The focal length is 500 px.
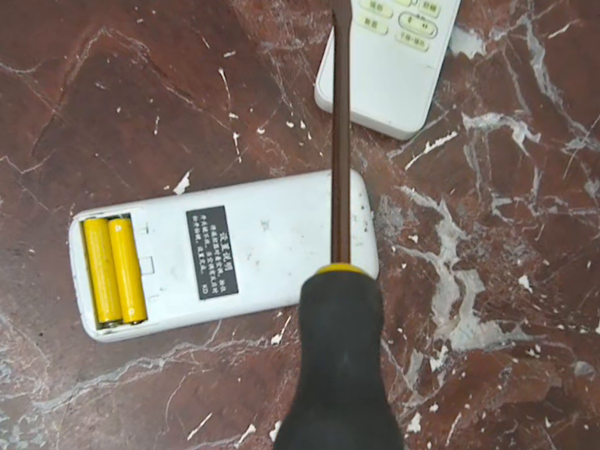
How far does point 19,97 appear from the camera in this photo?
0.25m

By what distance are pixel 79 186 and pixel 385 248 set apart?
0.15 metres

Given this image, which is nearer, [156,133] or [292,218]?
[292,218]

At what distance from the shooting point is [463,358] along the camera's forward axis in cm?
24.2

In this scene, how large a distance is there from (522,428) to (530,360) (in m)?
0.03

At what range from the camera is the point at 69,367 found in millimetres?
232

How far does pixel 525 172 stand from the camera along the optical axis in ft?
0.84

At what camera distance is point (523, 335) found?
0.24 meters

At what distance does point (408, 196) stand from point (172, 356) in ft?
0.44

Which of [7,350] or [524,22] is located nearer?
[7,350]

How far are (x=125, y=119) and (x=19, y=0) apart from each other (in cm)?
7.0

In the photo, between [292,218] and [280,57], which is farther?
[280,57]

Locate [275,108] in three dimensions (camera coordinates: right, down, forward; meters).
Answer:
(-0.011, -0.051, 0.254)

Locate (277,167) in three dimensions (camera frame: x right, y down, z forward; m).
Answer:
(-0.010, -0.024, 0.251)

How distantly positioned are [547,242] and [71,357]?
0.24m

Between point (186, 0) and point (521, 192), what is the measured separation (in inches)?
7.39

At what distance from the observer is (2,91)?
0.25 metres

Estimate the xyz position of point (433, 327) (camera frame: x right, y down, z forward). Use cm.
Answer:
(6.6, 4.8, 24.3)

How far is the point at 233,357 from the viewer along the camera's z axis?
0.776ft

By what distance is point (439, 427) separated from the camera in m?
0.24

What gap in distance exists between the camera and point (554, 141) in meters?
0.26
